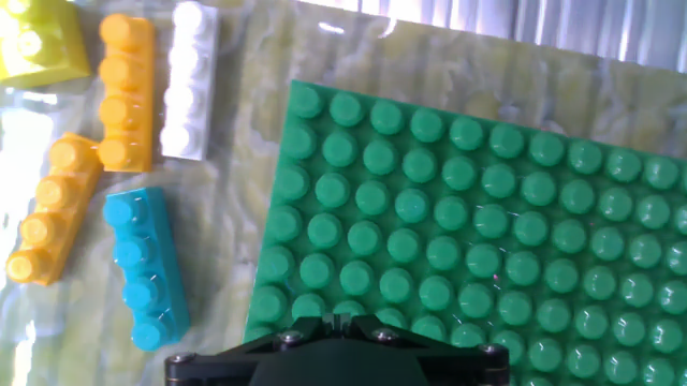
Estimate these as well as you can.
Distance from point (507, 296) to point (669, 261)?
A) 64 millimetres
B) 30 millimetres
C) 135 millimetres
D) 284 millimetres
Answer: C) 135 millimetres
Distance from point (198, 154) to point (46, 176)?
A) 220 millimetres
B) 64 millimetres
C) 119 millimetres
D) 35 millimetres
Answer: C) 119 millimetres
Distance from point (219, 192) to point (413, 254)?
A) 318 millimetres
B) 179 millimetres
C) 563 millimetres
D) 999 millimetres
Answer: B) 179 millimetres
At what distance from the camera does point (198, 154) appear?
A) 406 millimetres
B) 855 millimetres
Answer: A) 406 millimetres
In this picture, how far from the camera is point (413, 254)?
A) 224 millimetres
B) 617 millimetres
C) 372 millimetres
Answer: C) 372 millimetres
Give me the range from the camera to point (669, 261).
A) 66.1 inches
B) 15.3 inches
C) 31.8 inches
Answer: B) 15.3 inches
